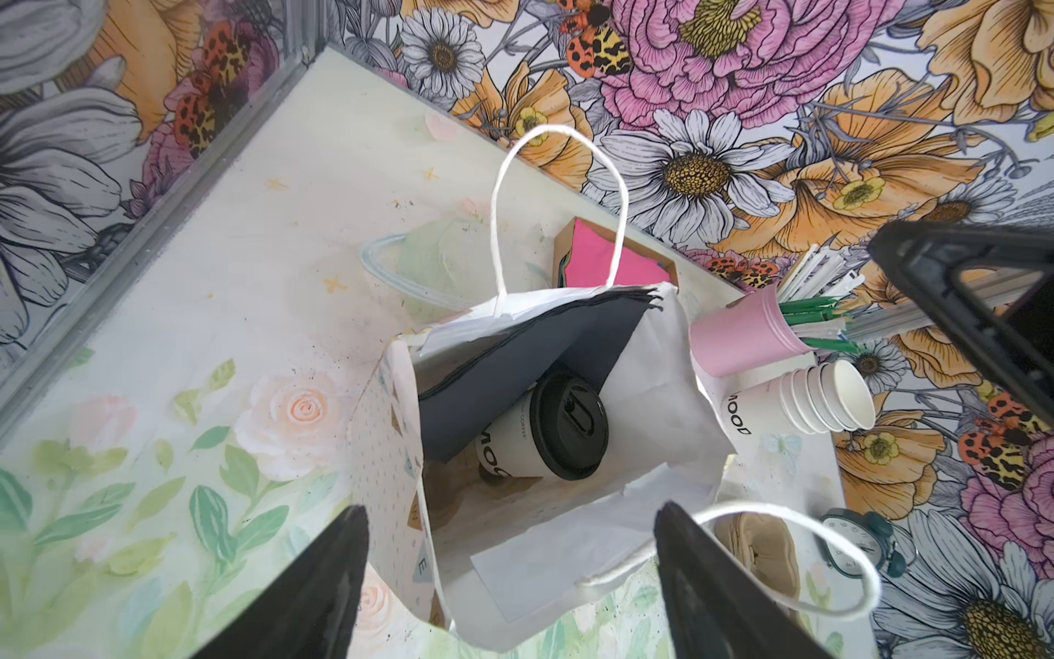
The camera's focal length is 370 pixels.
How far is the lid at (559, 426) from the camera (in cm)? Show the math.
Actual span ≈ 7.2 cm
Edges: (532, 434), (605, 413)
Apparent span = √((605 − 532)² + (434 − 413)²) = 76 px
Depth = focal length × actual span / apparent span = 370 × 7.2 / 76 = 35.1 cm
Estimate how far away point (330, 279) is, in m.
0.425
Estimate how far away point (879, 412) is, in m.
0.776
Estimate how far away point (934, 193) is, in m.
0.572
